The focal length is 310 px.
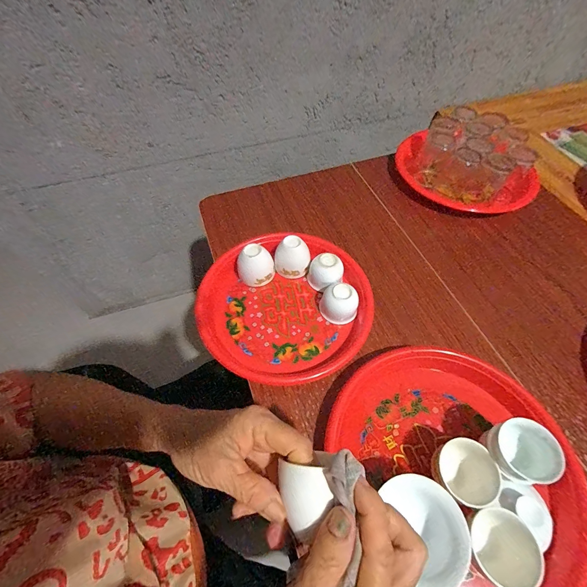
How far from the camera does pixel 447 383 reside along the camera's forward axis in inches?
14.93

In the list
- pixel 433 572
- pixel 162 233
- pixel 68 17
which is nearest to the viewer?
pixel 433 572

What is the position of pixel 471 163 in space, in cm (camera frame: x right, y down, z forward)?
(30.1, -21.9, 51.7)

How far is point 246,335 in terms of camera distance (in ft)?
1.40

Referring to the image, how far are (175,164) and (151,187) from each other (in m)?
0.09

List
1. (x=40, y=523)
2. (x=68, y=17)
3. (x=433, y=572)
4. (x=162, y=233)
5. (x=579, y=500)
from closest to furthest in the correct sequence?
(x=40, y=523) → (x=433, y=572) → (x=579, y=500) → (x=68, y=17) → (x=162, y=233)

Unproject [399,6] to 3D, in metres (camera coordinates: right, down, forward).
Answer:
(0.213, -0.577, 0.617)

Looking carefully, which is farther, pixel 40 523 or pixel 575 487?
pixel 575 487

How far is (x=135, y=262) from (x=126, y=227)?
0.14m

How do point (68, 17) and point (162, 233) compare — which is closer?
point (68, 17)

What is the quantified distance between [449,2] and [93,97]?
29.16 inches

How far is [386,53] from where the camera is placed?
68.1 centimetres

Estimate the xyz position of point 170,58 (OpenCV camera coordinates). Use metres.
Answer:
(-0.228, -0.438, 0.571)

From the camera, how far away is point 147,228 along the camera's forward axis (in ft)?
2.79

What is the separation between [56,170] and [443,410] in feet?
2.80

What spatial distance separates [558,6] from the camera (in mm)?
716

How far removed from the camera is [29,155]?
61.9cm

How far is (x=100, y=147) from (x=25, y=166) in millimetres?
155

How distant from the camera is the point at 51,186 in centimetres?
68.3

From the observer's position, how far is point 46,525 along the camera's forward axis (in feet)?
0.73

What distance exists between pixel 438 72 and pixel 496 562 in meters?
0.94

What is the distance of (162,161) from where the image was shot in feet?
2.35
